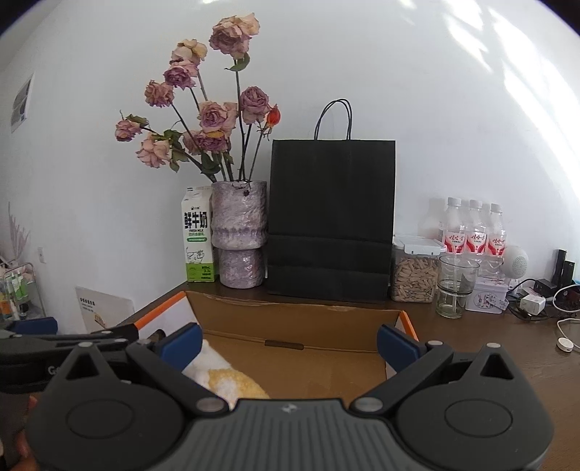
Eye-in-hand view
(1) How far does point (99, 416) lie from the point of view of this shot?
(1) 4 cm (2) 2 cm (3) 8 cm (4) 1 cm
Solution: (1)
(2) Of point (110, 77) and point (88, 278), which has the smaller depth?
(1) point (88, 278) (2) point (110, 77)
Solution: (2)
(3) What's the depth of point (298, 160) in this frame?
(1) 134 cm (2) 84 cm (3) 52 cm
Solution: (3)
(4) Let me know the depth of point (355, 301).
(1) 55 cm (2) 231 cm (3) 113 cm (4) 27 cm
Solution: (1)
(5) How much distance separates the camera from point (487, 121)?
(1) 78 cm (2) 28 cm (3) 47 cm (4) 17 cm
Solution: (3)
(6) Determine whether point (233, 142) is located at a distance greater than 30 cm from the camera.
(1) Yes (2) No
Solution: (1)
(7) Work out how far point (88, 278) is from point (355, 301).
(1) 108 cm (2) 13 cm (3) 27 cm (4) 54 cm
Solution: (1)
